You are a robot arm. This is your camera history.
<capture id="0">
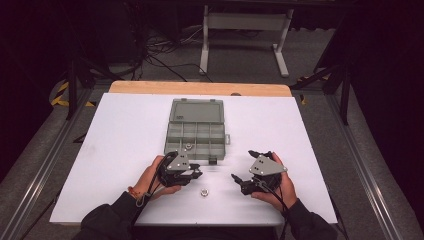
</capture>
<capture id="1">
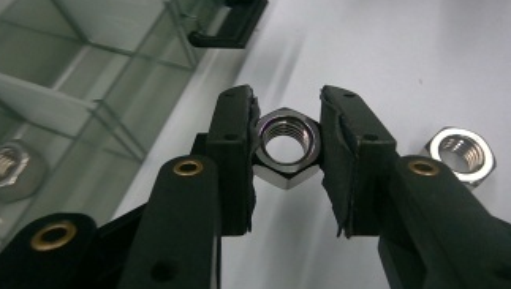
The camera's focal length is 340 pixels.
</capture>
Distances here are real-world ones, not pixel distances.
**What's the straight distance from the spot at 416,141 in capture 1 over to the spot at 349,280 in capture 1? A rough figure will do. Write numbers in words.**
six centimetres

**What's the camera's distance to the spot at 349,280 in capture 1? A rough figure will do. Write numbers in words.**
eleven centimetres

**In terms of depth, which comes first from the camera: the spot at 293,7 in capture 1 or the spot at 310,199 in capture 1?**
the spot at 310,199 in capture 1

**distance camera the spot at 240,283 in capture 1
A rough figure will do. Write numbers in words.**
twelve centimetres

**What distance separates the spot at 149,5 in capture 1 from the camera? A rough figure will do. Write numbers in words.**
thirteen centimetres

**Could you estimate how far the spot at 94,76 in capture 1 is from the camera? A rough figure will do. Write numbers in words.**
seventeen centimetres

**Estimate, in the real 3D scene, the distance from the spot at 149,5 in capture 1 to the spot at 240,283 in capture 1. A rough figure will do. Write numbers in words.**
eleven centimetres

